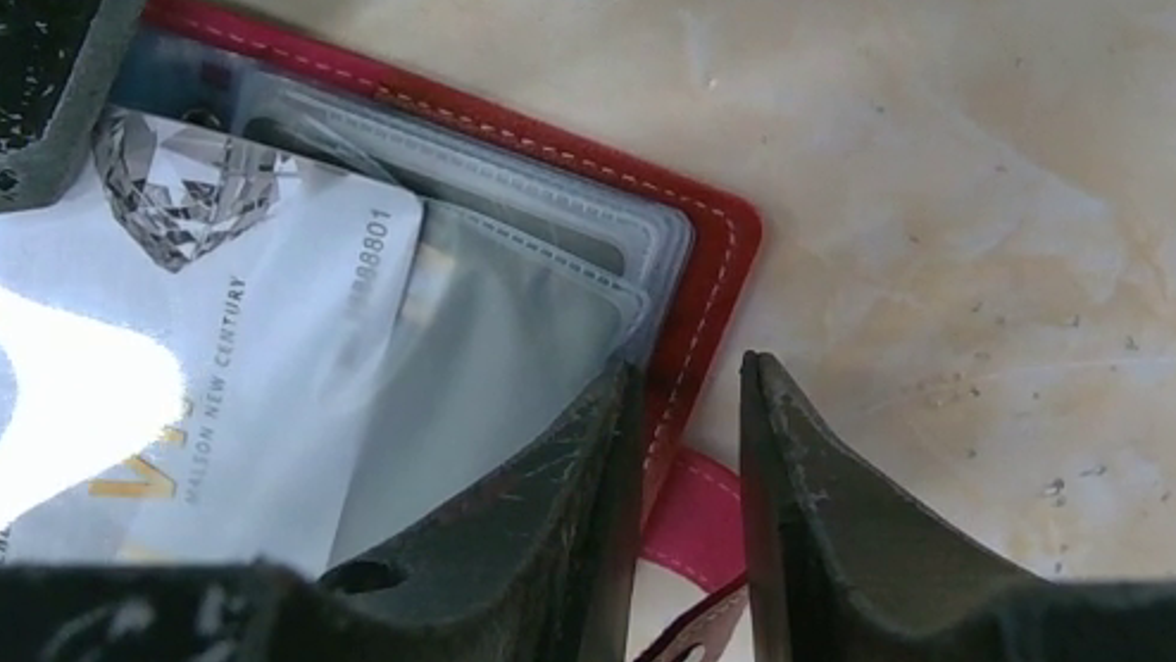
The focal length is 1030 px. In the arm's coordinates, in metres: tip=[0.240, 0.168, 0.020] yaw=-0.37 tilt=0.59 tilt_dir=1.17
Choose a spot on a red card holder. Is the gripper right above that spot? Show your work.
Red card holder: pixel (691, 517)
Where the gripper would land: (689, 360)
Gap right in the picture ≈ 0.001 m
Gap up in the picture ≈ -0.027 m
Picture right, in the arm's axes = (cos(yaw), sin(yaw)) = (cos(-0.37), sin(-0.37)) = (0.932, -0.362)
Picture up, in the arm's axes = (-sin(yaw), cos(yaw)) = (0.362, 0.932)
Move = gap right × picture right + gap up × picture up = 0.001 × (0.932, -0.362) + (-0.027) × (0.362, 0.932) = (-0.009, -0.026) m
New position = tip + move = (0.240, 0.168) + (-0.009, -0.026) = (0.231, 0.142) m
Distance to move = √((-0.009)² + (-0.026)²) = 0.028 m
Lined up (within 0.02 m)? 0.028 ≥ 0.02, so no
